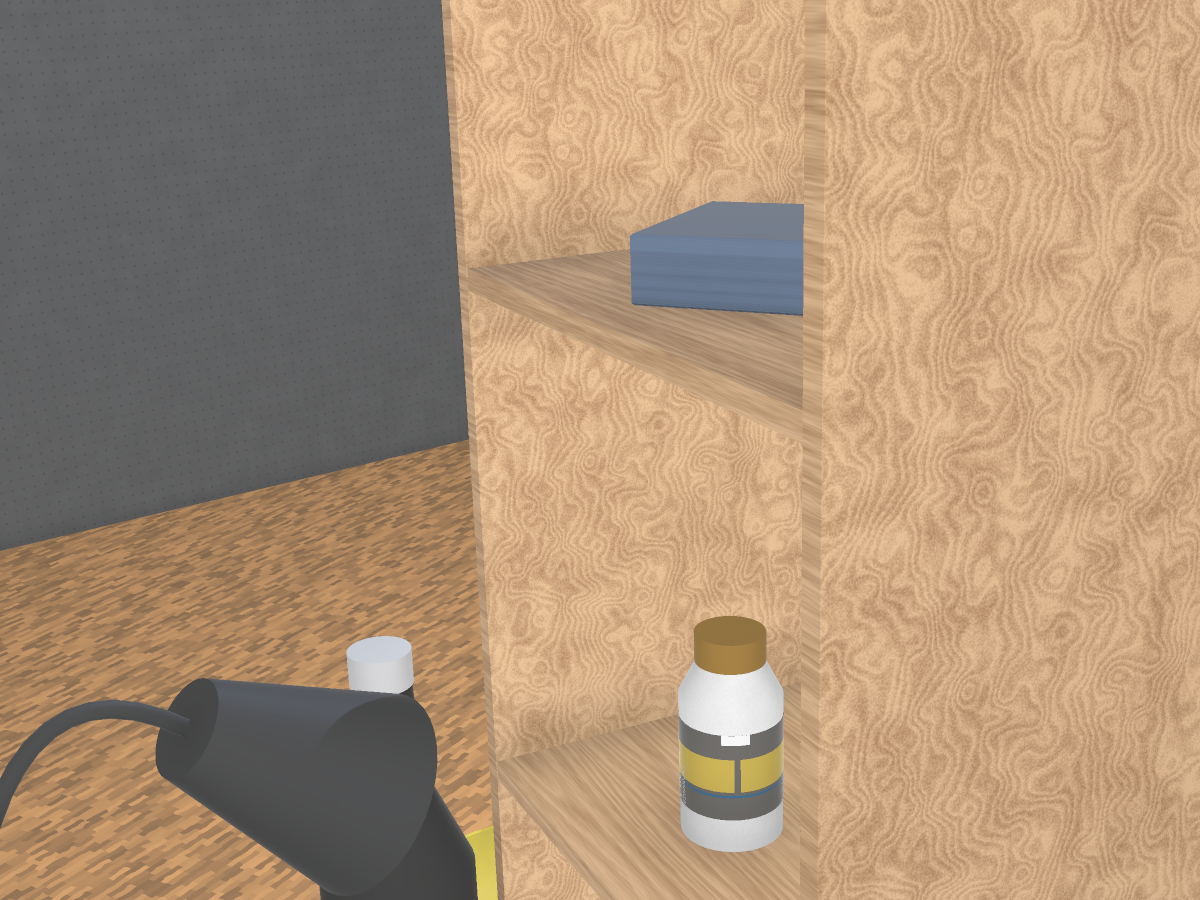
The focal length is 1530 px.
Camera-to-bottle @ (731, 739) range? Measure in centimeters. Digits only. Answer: 62.5
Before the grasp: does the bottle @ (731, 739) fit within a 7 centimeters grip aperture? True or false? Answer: true
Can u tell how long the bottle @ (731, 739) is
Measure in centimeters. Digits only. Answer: 9.8
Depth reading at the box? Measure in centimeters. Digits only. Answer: 54.8
